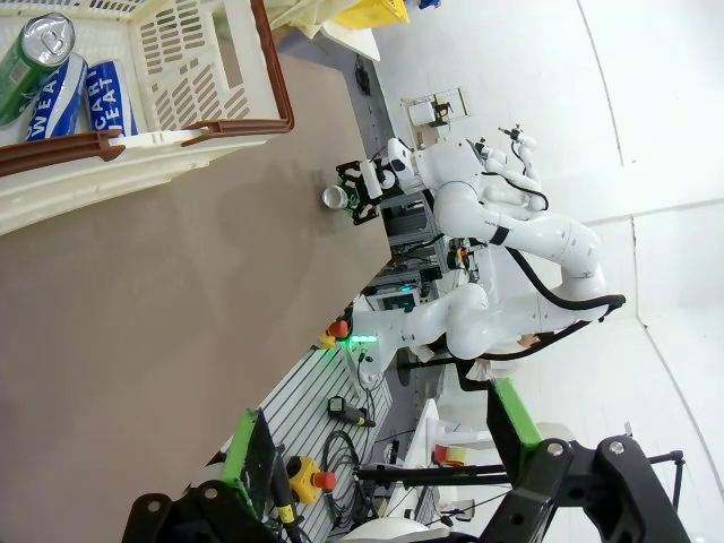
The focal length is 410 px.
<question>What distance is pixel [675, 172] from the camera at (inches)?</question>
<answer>From the viewpoint of this photo, pixel [675, 172] is 137.7 in away.</answer>
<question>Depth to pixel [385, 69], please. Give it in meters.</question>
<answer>Pixel [385, 69] appears at a camera distance of 4.573 m.</answer>
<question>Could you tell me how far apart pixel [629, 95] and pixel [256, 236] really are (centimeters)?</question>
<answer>A straight line from pixel [629, 95] to pixel [256, 236] would be 457.2 cm long.</answer>
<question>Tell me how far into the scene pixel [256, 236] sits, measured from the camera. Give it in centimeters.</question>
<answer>Measured from the camera, pixel [256, 236] is 65.1 cm away.</answer>
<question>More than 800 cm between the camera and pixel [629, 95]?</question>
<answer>no</answer>
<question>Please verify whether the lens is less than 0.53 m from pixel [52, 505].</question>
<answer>yes</answer>
